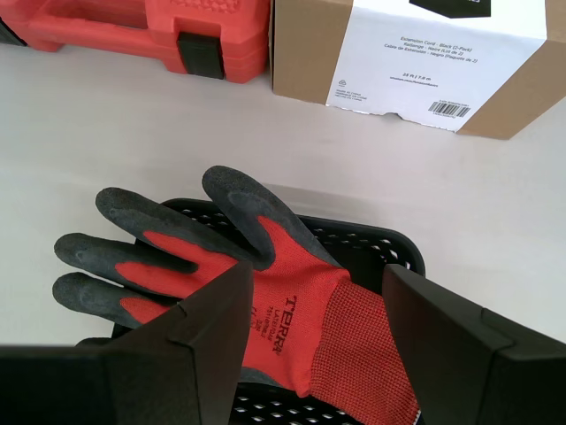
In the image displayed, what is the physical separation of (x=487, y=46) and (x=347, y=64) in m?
0.095

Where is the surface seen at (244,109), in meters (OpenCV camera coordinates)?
(-0.041, -0.097, 0.318)

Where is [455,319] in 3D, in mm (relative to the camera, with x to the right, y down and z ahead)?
(33, 21, 68)

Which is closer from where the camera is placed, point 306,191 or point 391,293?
point 391,293

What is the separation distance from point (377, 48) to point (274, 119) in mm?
111

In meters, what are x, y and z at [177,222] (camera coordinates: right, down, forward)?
(-0.065, 0.005, 0.201)

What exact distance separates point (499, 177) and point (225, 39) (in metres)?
0.268

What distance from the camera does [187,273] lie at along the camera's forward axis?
0.660ft

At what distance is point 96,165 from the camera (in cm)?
29.9

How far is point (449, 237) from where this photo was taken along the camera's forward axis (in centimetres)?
29.9

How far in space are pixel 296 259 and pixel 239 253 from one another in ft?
0.114

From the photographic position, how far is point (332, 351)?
195mm

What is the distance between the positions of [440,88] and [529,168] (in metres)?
0.129

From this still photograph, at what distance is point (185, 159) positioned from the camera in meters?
0.304

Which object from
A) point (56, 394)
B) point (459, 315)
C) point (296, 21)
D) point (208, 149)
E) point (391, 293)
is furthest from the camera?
point (208, 149)

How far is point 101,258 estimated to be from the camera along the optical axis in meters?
0.190

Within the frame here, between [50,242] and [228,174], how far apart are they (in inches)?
7.44

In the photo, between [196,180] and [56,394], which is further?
[196,180]

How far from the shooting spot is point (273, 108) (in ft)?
1.050

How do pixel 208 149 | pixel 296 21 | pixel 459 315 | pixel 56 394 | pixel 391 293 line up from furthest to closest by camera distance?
pixel 208 149
pixel 296 21
pixel 391 293
pixel 459 315
pixel 56 394

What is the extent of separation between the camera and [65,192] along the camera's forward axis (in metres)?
0.291

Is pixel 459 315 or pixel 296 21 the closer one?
pixel 459 315

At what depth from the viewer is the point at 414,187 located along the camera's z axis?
1.011 feet
